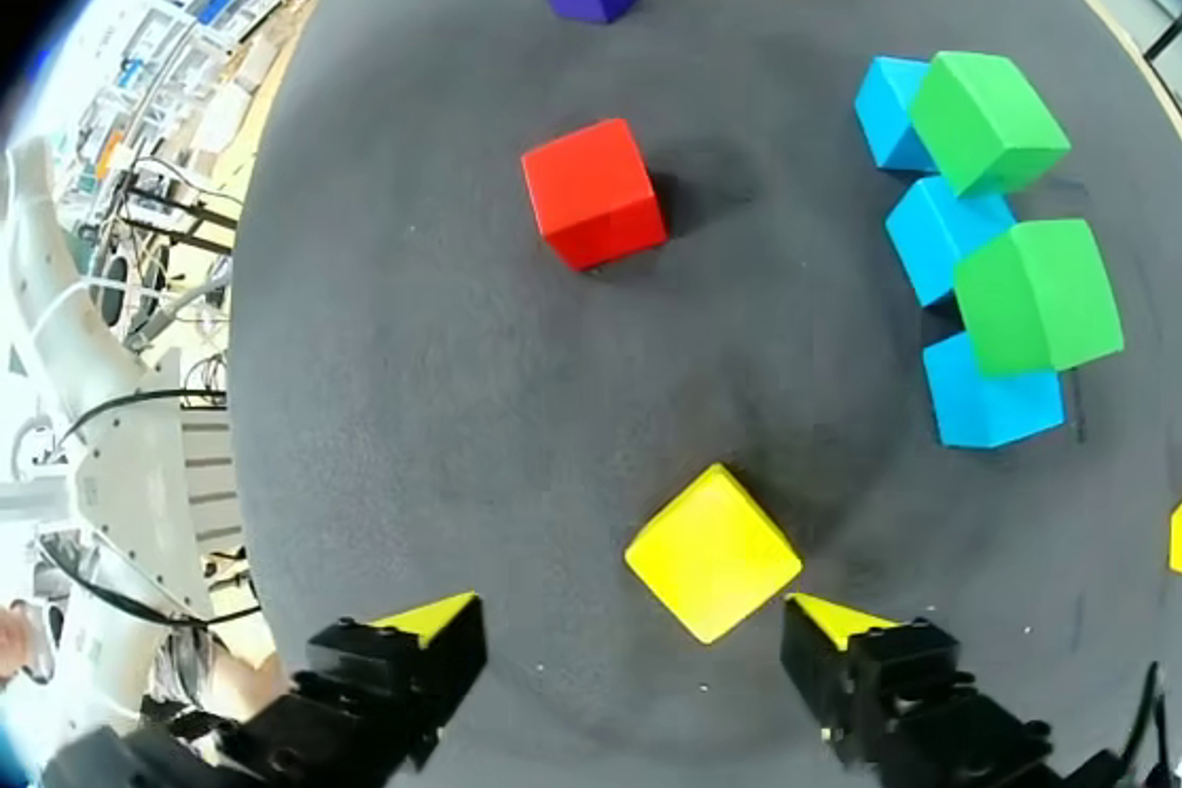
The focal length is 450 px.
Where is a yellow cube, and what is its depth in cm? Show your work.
Position in the image: (712, 558)
Endpoints: (662, 600), (763, 513)
Size in pixels = √((763 - 662)² + (600 - 513)²) = 133 px
Actual size ≈ 3.0 cm
Depth = focal length × actual size / size in pixels = 450 × 3.0 / 133 = 10.2 cm
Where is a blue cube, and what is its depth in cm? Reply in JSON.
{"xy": [986, 414], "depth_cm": 8.8}
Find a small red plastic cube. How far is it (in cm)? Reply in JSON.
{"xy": [589, 187], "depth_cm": 9.9}
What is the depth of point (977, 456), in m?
0.114
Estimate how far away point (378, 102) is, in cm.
14.3
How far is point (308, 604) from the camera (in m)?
0.155
